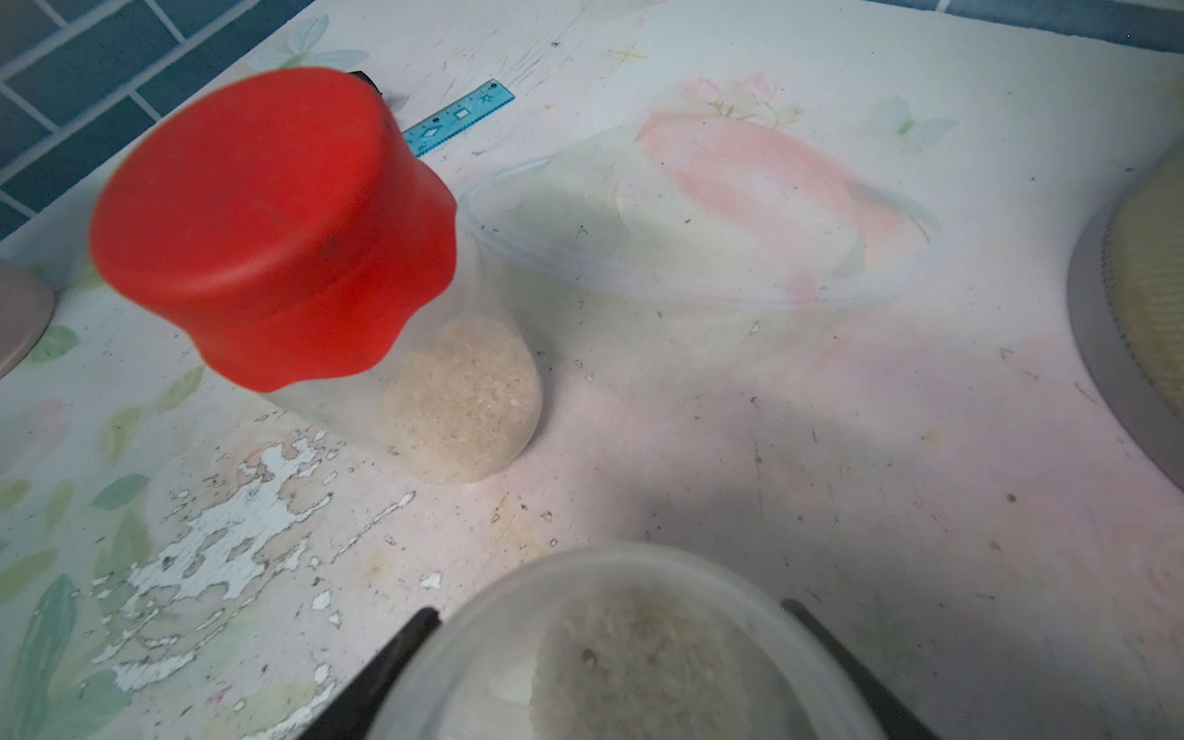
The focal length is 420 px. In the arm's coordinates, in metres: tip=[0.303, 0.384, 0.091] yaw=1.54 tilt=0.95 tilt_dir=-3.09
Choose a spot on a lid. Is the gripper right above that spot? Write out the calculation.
Lid: pixel (503, 692)
Spot straight below the gripper: (623, 621)
Gap right in the image ≈ -0.017 m
Gap up in the image ≈ -0.012 m
Image right, in the arm's axes = (cos(yaw), sin(yaw)) = (cos(1.54), sin(1.54)) = (0.031, 1.000)
Image up, in the arm's axes = (-sin(yaw), cos(yaw)) = (-1.000, 0.031)
Move = gap right × image right + gap up × image up = -0.017 × (0.031, 1.000) + (-0.012) × (-1.000, 0.031) = (0.011, -0.017) m
Target = tip + move = (0.303, 0.384) + (0.011, -0.017) = (0.314, 0.367) m
Distance to move = √(0.011² + (-0.017)²) = 0.02025 m
Lined up (within 0.02 m)? 0.02025 ≥ 0.02, so no
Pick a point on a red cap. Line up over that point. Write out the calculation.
Red cap: pixel (273, 224)
Spot straight below the gripper: (623, 621)
Gap right in the image ≈ -0.055 m
Gap up in the image ≈ 0.061 m
Image right, in the arm's axes = (cos(yaw), sin(yaw)) = (cos(1.54), sin(1.54)) = (0.031, 1.000)
Image up, in the arm's axes = (-sin(yaw), cos(yaw)) = (-1.000, 0.031)
Move = gap right × image right + gap up × image up = -0.055 × (0.031, 1.000) + 0.061 × (-1.000, 0.031) = (-0.063, -0.053) m
Target = tip + move = (0.303, 0.384) + (-0.063, -0.053) = (0.240, 0.331) m
Distance to move = √((-0.063)² + (-0.053)²) = 0.082 m
Lined up before moving (within 0.02 m)? 0.082 ≥ 0.02, so no
